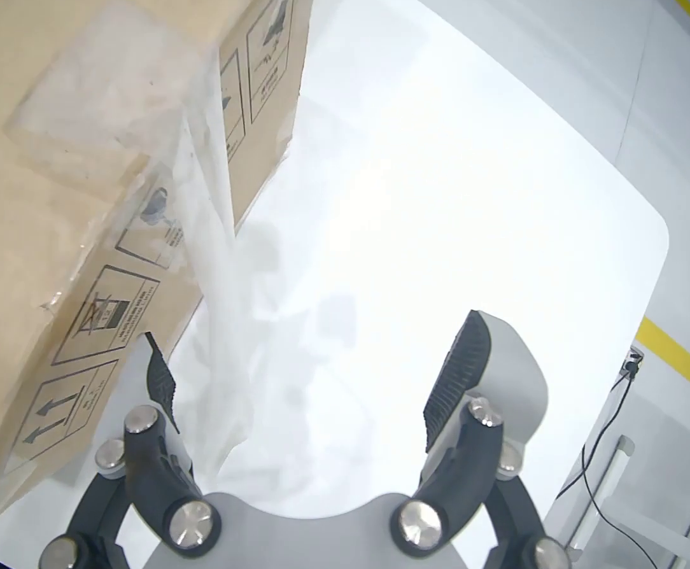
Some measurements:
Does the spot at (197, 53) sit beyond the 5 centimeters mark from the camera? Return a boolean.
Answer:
true
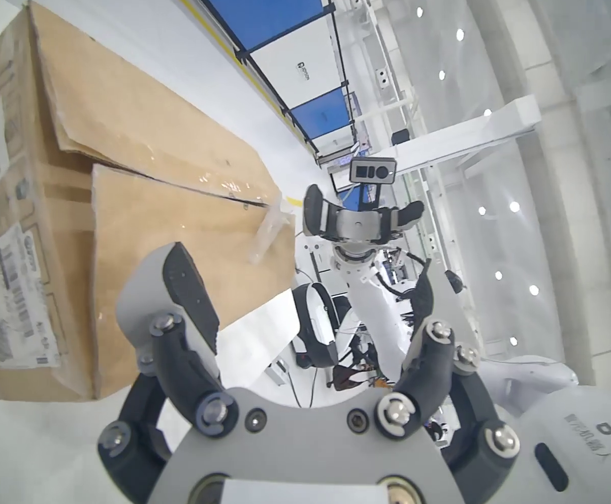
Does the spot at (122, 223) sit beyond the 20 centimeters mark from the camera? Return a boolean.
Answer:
false
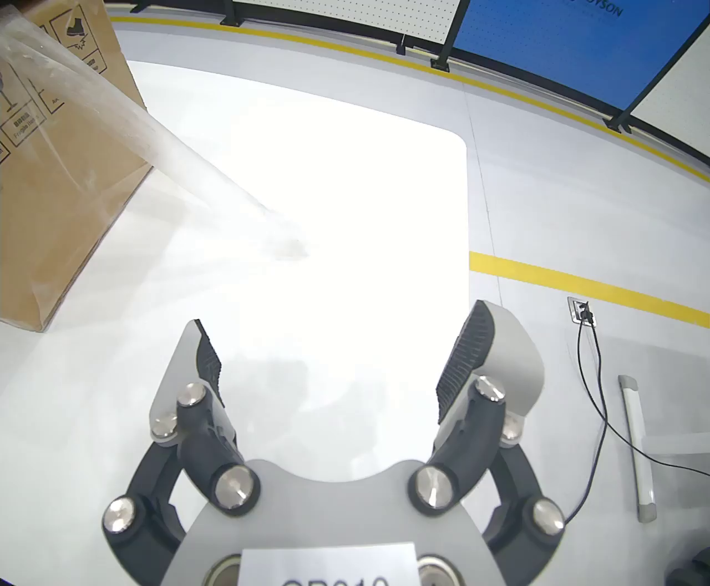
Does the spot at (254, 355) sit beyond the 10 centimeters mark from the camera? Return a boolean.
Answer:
true
